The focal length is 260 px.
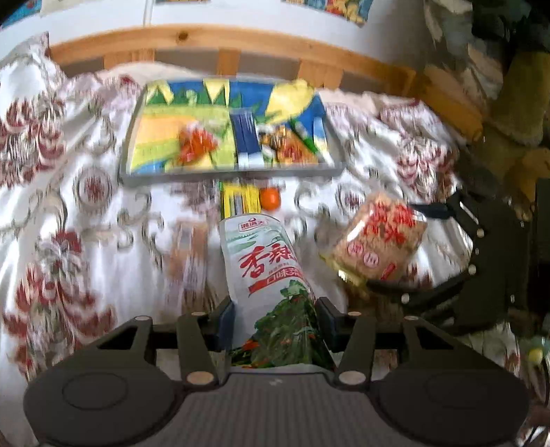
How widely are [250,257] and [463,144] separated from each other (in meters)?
0.563

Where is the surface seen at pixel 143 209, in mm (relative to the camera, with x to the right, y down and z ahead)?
(-174, -21, 311)

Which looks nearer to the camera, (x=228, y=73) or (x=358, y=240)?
(x=358, y=240)

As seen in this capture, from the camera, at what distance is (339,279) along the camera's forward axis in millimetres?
275

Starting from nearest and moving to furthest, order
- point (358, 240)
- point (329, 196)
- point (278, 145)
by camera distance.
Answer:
point (358, 240)
point (329, 196)
point (278, 145)

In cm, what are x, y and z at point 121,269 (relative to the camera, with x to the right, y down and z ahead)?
(-16.7, 4.7, 24.2)

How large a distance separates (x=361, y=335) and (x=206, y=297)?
189 millimetres

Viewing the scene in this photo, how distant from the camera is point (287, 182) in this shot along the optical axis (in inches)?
15.70

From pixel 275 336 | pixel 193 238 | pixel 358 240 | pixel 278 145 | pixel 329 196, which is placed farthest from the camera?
pixel 278 145

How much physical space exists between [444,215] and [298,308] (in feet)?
0.668

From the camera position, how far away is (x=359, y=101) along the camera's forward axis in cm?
55.1

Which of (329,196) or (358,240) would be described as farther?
(329,196)

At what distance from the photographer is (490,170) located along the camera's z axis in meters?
0.325

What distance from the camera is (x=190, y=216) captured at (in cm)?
31.8

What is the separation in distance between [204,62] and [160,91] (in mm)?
126

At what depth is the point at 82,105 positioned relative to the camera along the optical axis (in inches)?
12.30

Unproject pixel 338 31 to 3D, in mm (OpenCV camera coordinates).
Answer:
(164, -512, 532)

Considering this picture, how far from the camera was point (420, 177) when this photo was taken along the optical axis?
440 mm

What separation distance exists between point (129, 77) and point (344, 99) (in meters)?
0.472

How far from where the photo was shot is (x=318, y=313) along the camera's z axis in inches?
4.83

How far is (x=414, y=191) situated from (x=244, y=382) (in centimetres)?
47.1

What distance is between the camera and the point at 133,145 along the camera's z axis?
37.4 centimetres

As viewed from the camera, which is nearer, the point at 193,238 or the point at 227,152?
the point at 193,238
